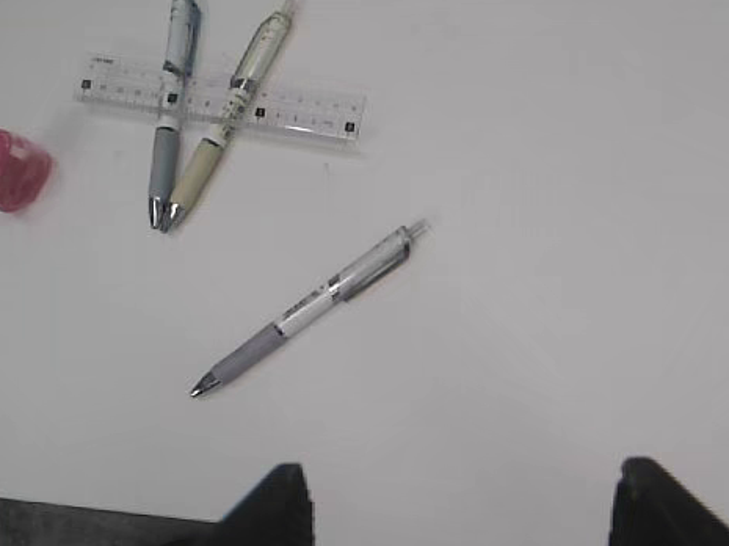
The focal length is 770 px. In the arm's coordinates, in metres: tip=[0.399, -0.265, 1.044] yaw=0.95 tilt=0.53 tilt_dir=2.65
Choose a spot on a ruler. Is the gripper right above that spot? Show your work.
Ruler: pixel (312, 115)
Where the gripper would land: (485, 426)
Offset right in the image ≈ -0.092 m
Offset up in the image ≈ 0.167 m
Image right, in the arm's axes = (cos(yaw), sin(yaw)) = (cos(0.95), sin(0.95)) = (0.582, 0.813)
Image up, in the arm's axes = (-sin(yaw), cos(yaw)) = (-0.813, 0.582)
Move = offset right × image right + offset up × image up = -0.092 × (0.582, 0.813) + 0.167 × (-0.813, 0.582) = (-0.189, 0.022) m
Target = tip + move = (0.399, -0.265) + (-0.189, 0.022) = (0.210, -0.243) m
Distance to move = √((-0.189)² + 0.022²) = 0.190 m
Lined up (within 0.02 m)? 0.190 ≥ 0.02, so no
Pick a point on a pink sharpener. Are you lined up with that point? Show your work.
Pink sharpener: pixel (8, 168)
Where the gripper would land: (485, 426)
Offset right in the image ≈ -0.247 m
Offset up in the image ≈ 0.136 m
Image right, in the arm's axes = (cos(yaw), sin(yaw)) = (cos(0.95), sin(0.95)) = (0.582, 0.813)
Image up, in the arm's axes = (-sin(yaw), cos(yaw)) = (-0.813, 0.582)
Move = offset right × image right + offset up × image up = -0.247 × (0.582, 0.813) + 0.136 × (-0.813, 0.582) = (-0.254, -0.122) m
Target = tip + move = (0.399, -0.265) + (-0.254, -0.122) = (0.145, -0.387) m
Distance to move = √((-0.254)² + (-0.122)²) = 0.282 m
Lined up (within 0.02 m)? 0.282 ≥ 0.02, so no
